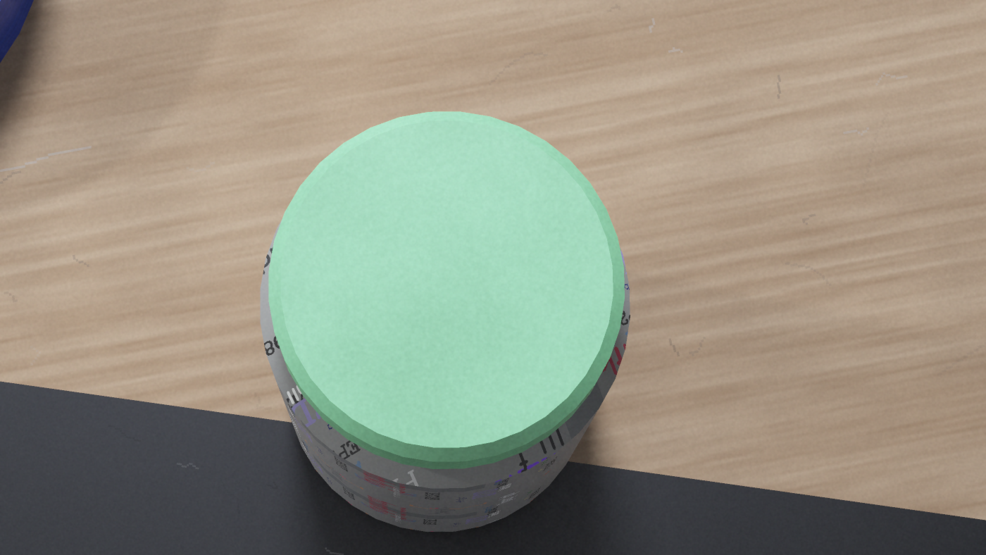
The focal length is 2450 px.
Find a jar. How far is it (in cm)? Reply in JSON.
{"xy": [444, 317], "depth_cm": 38.8}
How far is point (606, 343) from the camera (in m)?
0.389
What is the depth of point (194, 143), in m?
0.512
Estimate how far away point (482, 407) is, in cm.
38.6
